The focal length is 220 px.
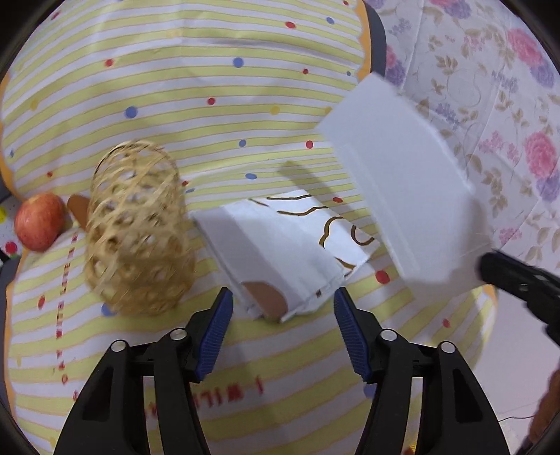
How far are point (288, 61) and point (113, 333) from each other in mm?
344

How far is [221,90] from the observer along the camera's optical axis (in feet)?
0.683

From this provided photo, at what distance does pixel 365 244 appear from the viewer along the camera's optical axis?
0.196 m

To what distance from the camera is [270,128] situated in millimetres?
288

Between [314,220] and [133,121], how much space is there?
232mm

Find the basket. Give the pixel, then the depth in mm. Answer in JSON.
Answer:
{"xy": [137, 231], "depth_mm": 86}

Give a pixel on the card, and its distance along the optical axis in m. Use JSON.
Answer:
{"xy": [403, 182], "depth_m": 0.127}

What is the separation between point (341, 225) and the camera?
21.1cm

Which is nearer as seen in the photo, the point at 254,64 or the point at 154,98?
the point at 154,98

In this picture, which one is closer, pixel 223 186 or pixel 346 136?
pixel 346 136

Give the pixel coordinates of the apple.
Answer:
[39, 221]

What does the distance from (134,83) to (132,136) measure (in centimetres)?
6.4

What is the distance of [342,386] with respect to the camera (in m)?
0.107

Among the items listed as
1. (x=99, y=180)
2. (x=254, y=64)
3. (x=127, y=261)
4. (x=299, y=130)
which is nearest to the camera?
(x=127, y=261)

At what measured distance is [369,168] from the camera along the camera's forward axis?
145 mm

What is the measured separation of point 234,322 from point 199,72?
0.835ft

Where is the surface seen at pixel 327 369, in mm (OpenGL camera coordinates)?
(29, -82, -115)

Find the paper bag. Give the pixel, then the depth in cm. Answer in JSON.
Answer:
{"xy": [280, 245], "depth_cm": 17.6}

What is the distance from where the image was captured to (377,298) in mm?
161

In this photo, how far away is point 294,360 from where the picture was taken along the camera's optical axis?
0.117 meters

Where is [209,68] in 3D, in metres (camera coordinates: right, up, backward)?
(-0.083, 0.196, -0.181)
